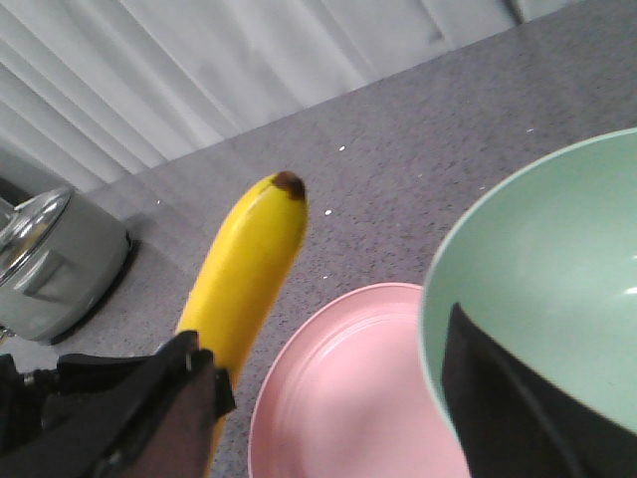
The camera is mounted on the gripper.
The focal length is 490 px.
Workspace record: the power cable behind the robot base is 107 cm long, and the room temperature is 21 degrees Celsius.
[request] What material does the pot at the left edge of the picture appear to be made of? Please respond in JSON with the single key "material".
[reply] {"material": "metal"}
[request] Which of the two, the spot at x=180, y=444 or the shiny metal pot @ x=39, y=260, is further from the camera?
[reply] The shiny metal pot @ x=39, y=260
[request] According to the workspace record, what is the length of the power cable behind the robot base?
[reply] The power cable behind the robot base is recorded as 107 cm long.
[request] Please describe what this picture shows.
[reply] A dark gripper holds a yellow banana above a dark speckled surface, on which there are a pink plate, a pale green dish and a silver pot.
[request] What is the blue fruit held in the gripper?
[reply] The fruit held in the gripper is yellow rather than blue, and it appears to be a banana.
